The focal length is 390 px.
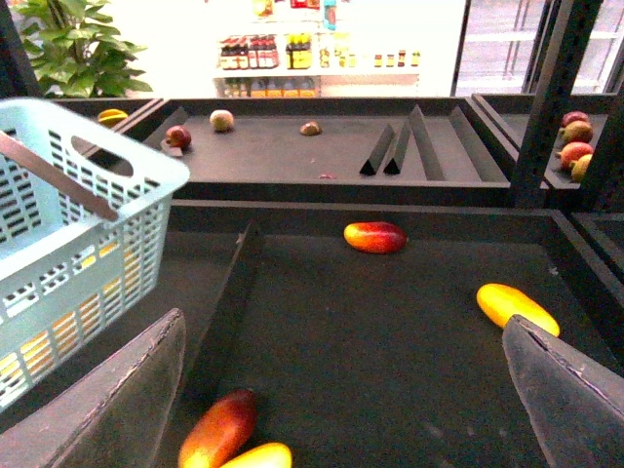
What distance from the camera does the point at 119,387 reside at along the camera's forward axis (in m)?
0.07

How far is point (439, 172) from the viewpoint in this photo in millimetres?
1040

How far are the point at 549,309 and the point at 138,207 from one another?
0.65 meters

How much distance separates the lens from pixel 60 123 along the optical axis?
1.625 feet

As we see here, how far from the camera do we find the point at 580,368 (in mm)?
77

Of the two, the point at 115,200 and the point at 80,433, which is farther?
the point at 115,200

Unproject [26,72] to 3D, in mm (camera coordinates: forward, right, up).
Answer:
(796, -591, 344)

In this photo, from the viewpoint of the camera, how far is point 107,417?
67 mm

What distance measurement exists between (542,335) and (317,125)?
4.510ft

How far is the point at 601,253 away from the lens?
667 millimetres

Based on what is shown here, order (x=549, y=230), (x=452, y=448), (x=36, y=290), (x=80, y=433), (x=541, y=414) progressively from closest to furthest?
(x=80, y=433), (x=541, y=414), (x=36, y=290), (x=452, y=448), (x=549, y=230)

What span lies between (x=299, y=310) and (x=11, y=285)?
427mm

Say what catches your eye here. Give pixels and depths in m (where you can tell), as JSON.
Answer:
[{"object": "yellow mango", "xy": [517, 307]}, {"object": "basket", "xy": [88, 225], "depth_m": 0.359}]

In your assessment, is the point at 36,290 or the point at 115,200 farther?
the point at 115,200

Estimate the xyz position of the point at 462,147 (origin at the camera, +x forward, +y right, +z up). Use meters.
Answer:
(1.247, 0.485, 0.294)

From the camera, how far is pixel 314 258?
78.3 cm

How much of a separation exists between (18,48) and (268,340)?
2.529 feet

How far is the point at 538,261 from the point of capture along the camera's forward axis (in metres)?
0.76
